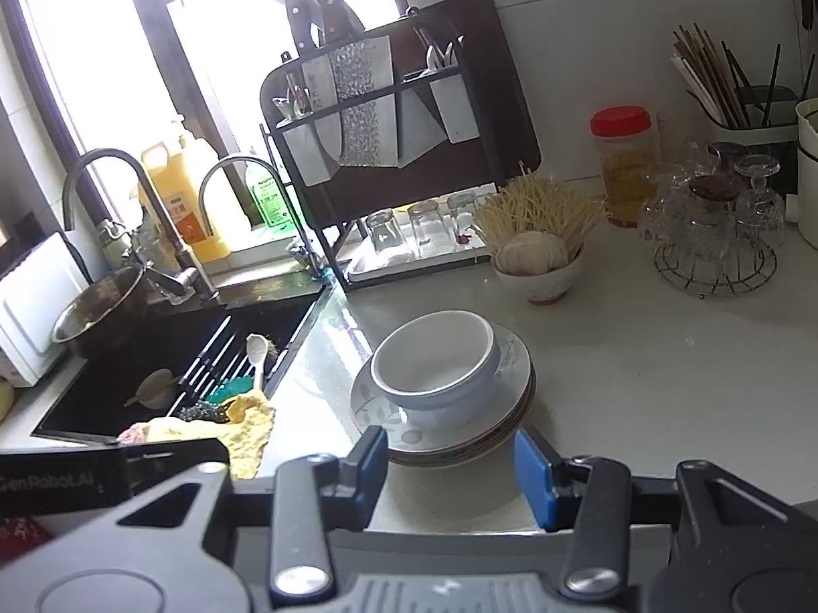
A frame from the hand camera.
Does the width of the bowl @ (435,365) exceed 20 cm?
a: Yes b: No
b

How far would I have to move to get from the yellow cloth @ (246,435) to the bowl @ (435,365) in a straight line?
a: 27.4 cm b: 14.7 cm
a

